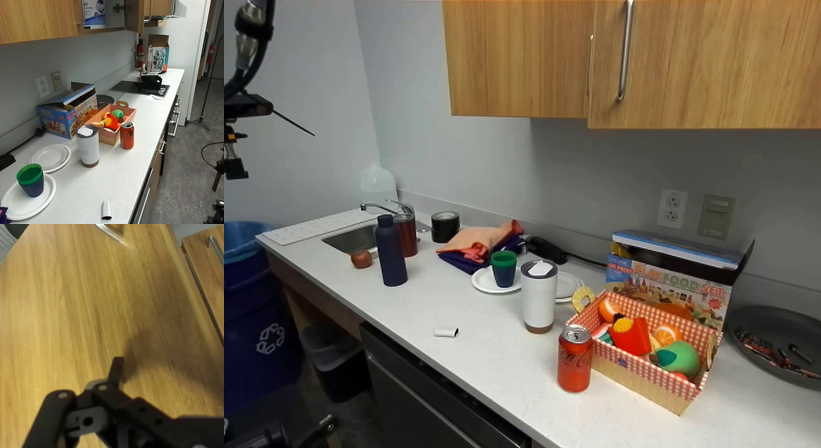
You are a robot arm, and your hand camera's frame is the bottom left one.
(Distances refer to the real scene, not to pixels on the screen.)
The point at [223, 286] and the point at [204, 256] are 66 mm apart.
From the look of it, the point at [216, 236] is 372 mm from the camera.
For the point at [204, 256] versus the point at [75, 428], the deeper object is the point at [204, 256].
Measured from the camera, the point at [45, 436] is 87 mm away.
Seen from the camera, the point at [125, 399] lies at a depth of 103 mm.
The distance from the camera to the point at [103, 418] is 117 mm.
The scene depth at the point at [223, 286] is 341 mm.
